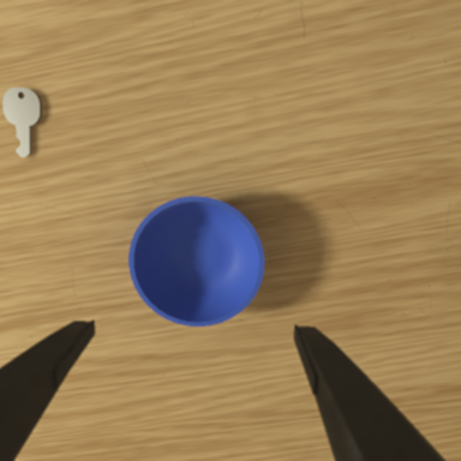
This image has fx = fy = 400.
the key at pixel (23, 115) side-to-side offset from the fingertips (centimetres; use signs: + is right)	-11
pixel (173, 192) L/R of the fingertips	left
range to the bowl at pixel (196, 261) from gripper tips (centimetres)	12
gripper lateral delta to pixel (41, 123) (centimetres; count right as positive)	-10
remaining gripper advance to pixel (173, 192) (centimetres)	12
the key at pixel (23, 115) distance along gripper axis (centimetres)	12
